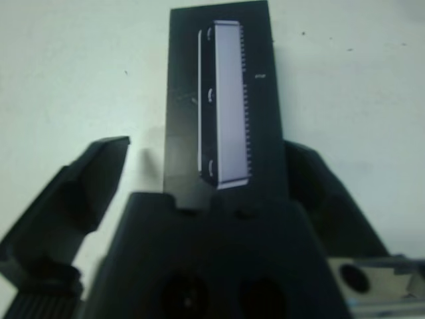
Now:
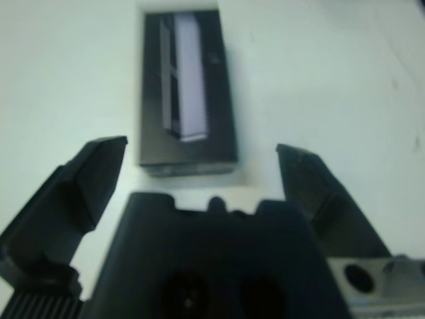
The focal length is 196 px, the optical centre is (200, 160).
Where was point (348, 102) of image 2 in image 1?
out of view
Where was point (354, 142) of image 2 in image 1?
out of view
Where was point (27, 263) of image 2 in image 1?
on the gripper
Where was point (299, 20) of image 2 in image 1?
out of view
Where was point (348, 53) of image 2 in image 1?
out of view
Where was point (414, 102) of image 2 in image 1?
out of view
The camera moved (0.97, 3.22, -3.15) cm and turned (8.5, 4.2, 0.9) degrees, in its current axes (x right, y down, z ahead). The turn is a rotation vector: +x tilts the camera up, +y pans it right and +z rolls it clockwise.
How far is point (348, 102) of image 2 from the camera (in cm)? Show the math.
In image 1: out of view, so can't triangulate
Depth by eye ~ 14.8 cm
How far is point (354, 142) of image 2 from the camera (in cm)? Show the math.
In image 1: out of view, so can't triangulate
Depth by eye ~ 13.8 cm
